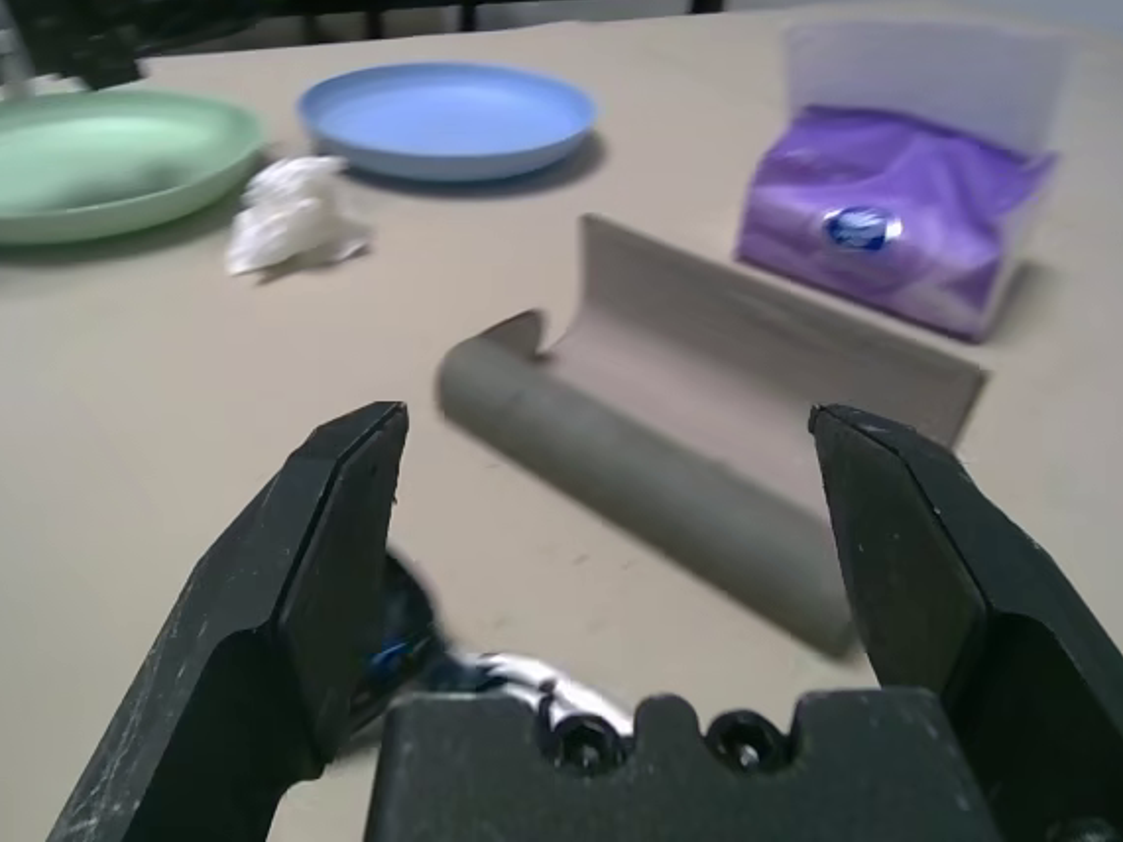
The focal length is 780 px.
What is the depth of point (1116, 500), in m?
0.26
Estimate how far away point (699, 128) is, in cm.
55.2
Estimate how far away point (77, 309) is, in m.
0.31
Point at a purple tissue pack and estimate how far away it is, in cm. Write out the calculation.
Location: (895, 197)
Endpoints: (870, 306), (941, 24)
Span in the image = √((941 − 870)² + (306 − 24)²) = 291 px
Real span ≈ 11.7 cm
Distance from the camera = focal length × real span / span in the image = 780 × 11.7 / 291 = 31.4 cm
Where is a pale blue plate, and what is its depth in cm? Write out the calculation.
Location: (435, 122)
Endpoints: (305, 122), (592, 122)
Span in the image = 592 − 305 = 287 px
Real span ≈ 17.7 cm
Distance from the camera = focal length × real span / span in the image = 780 × 17.7 / 287 = 48.1 cm
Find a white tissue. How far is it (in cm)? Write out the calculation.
Location: (299, 217)
Endpoints: (287, 159), (301, 263)
Span in the image = √((301 − 287)² + (263 − 159)²) = 105 px
Real span ≈ 4.7 cm
Distance from the camera = focal length × real span / span in the image = 780 × 4.7 / 105 = 34.9 cm
